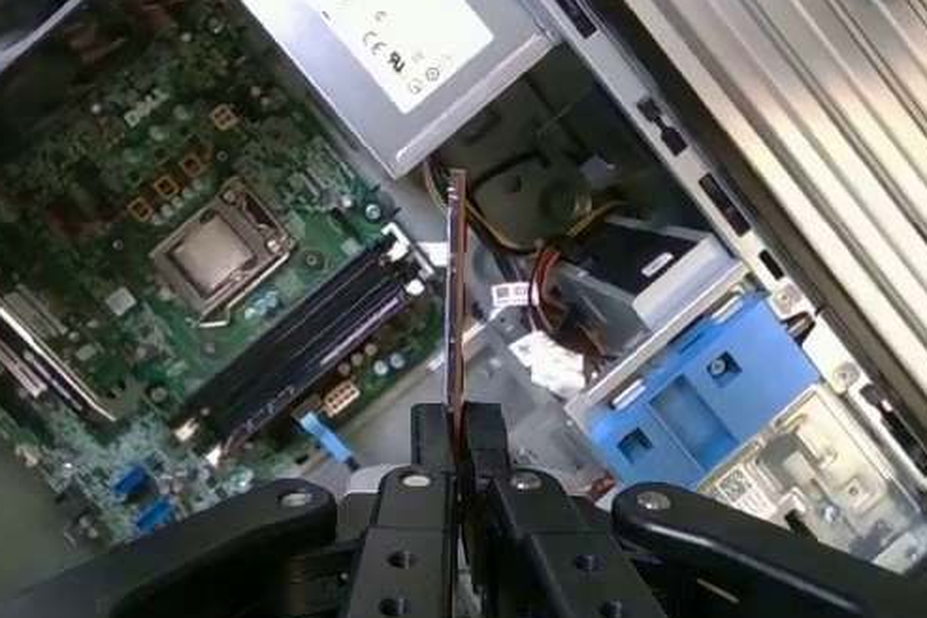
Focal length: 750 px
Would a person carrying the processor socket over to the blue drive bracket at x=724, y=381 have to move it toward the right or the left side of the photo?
right
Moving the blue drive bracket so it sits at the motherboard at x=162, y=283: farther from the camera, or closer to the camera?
farther
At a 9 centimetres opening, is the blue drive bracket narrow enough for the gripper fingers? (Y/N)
Y
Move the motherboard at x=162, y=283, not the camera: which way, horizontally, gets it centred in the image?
right
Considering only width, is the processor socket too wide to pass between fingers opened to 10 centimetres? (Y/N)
N
